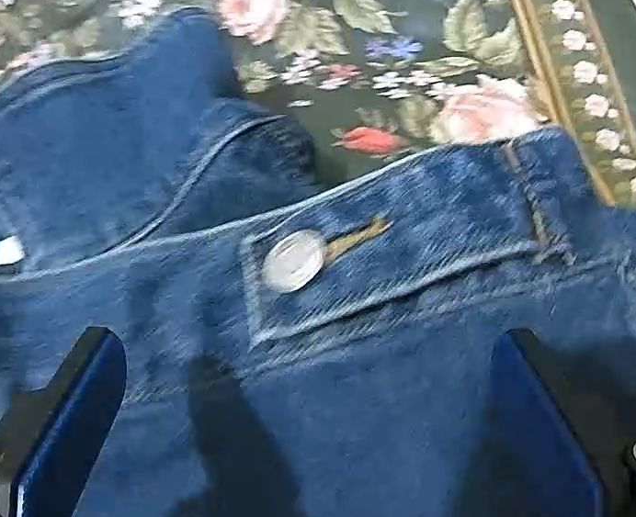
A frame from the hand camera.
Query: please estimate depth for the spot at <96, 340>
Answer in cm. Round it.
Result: It's about 10 cm away.
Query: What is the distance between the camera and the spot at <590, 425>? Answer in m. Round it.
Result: I'd say 0.08 m.
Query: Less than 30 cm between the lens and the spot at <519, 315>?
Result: Yes.
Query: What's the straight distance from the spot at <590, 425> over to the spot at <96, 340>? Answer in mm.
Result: Around 87 mm, point to point.
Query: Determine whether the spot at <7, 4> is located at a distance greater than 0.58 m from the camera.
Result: No.
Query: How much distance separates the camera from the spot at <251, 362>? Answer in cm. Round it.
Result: That's 14 cm.
